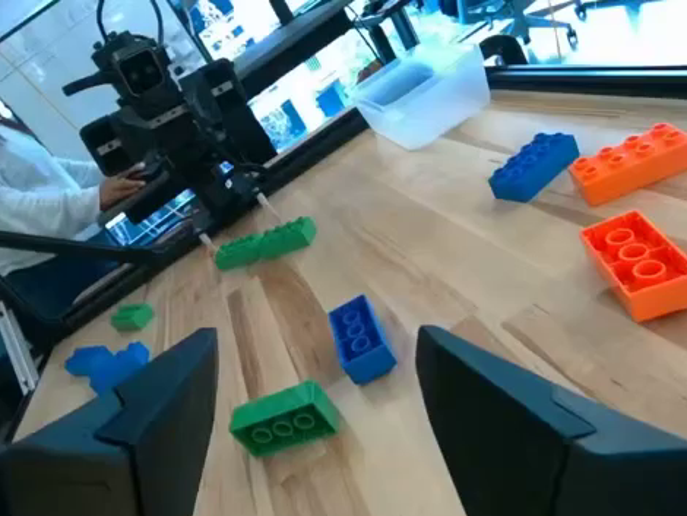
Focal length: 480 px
The blue block seen at <364, 353> less wide than 0.02 metres? Answer yes or no. Answer: no
Does the green block seen at <287, 418> measure wider than 0.07 metres across? Answer yes or no. Answer: no
How long is the green block seen at <287, 418> at its longest point? Answer: 0.066 metres
